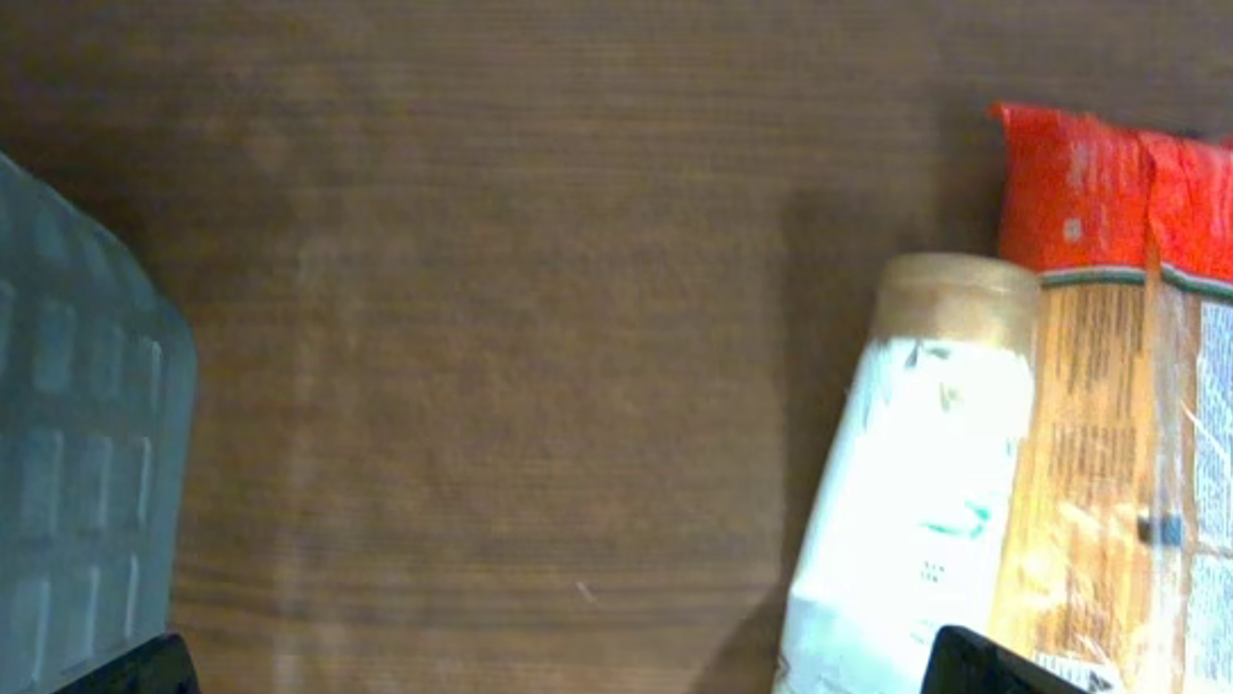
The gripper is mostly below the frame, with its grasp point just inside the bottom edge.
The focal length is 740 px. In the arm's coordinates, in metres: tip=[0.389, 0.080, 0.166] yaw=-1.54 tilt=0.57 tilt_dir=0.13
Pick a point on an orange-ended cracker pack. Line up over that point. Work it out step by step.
Orange-ended cracker pack: pixel (1134, 203)
Going straight down, the gripper lands at: (594, 558)
Gap right in the image: about 0.172 m
Gap up in the image: about 0.115 m
Image right, in the arm's axes = (cos(yaw), sin(yaw)) = (cos(-1.54), sin(-1.54)) = (0.031, -1.000)
Image up, in the arm's axes = (-sin(yaw), cos(yaw)) = (1.000, 0.031)
Move = gap right * image right + gap up * image up = 0.172 * (0.031, -1.000) + 0.115 * (1.000, 0.031) = (0.120, -0.168) m
Target = tip + move = (0.389, 0.080) + (0.120, -0.168) = (0.509, -0.088) m
Distance to move = sqrt(0.120^2 + (-0.168)^2) = 0.206 m
Lined up to begin with (within 0.02 m)? 0.206 >= 0.02, so no
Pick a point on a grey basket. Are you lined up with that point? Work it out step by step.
Grey basket: pixel (14, 349)
Going straight down, the gripper lands at: (594, 558)
Gap right in the image: about -0.130 m
Gap up in the image: about 0.055 m
Image right, in the arm's axes = (cos(yaw), sin(yaw)) = (cos(-1.54), sin(-1.54)) = (0.031, -1.000)
Image up, in the arm's axes = (-sin(yaw), cos(yaw)) = (1.000, 0.031)
Move = gap right * image right + gap up * image up = -0.130 * (0.031, -1.000) + 0.055 * (1.000, 0.031) = (0.051, 0.132) m
Target = tip + move = (0.389, 0.080) + (0.051, 0.132) = (0.440, 0.212) m
Distance to move = sqrt(0.051^2 + 0.132^2) = 0.142 m
Lined up (within 0.02 m)? 0.142 >= 0.02, so no
